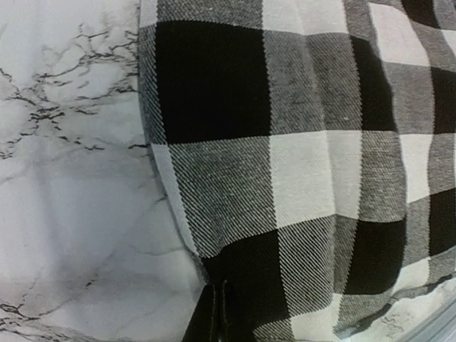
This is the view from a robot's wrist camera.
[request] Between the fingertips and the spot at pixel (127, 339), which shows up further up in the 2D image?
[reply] The fingertips.
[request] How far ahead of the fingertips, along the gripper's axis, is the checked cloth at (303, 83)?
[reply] 1.6in.
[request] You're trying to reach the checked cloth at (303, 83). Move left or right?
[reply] Right.
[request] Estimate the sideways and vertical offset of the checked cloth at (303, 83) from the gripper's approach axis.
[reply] Right 1.3in, up 2.8in.
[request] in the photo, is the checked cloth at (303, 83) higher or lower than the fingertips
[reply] Higher.
